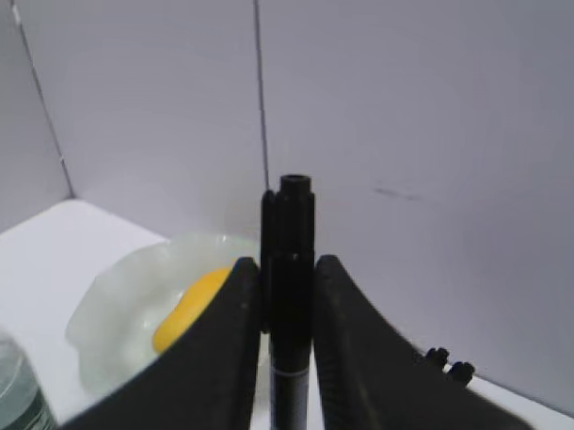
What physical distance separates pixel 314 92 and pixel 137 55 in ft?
0.779

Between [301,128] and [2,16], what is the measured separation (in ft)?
1.541

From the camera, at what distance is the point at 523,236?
351 mm

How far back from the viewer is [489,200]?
0.353m

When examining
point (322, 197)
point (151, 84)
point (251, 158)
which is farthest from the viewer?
point (151, 84)

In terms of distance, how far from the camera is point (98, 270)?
0.611m

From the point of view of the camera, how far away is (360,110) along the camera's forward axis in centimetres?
38.2

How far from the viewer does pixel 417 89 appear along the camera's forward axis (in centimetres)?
34.4

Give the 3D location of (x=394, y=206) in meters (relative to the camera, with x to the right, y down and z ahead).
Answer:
(0.096, -0.008, 0.409)

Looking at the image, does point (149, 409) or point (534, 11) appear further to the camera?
point (534, 11)

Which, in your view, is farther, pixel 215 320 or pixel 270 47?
pixel 270 47

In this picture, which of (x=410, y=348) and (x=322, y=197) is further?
(x=322, y=197)

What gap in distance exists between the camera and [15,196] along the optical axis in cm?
71.1

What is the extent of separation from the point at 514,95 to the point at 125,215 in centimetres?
58.7

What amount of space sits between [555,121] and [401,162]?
0.383 feet

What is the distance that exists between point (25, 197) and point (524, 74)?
0.708 meters

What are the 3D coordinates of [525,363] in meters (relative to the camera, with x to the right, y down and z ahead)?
(0.207, 0.129, 0.407)

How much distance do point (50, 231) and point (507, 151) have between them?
62.1cm

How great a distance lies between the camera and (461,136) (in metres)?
0.341

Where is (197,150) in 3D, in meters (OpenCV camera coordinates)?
(-0.105, -0.076, 0.538)

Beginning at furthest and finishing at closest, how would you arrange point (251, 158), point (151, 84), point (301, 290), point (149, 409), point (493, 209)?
point (151, 84) → point (251, 158) → point (493, 209) → point (301, 290) → point (149, 409)

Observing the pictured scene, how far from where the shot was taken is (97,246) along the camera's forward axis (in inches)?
25.68

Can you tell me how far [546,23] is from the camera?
0.904 feet
